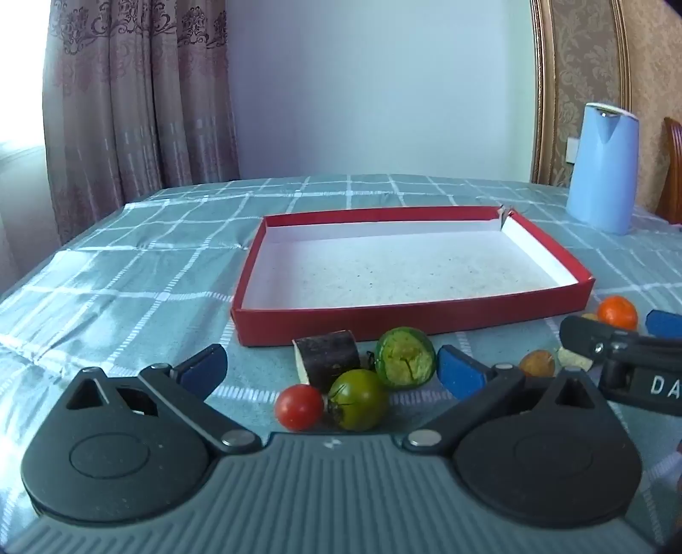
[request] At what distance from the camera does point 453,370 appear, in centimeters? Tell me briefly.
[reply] In this image, the depth of point 453,370 is roughly 11.8 centimeters.
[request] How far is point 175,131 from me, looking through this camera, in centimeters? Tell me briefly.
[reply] The camera sees point 175,131 at a depth of 93.6 centimeters.
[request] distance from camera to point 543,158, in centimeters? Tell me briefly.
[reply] From the viewpoint of this photo, point 543,158 is 86.7 centimeters away.
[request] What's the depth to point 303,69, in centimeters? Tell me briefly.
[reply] The camera sees point 303,69 at a depth of 109.1 centimeters.
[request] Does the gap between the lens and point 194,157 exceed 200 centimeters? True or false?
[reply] false
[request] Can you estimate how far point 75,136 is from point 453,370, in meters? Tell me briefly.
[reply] In the real scene, point 453,370 and point 75,136 are separated by 1.061 meters, point to point.
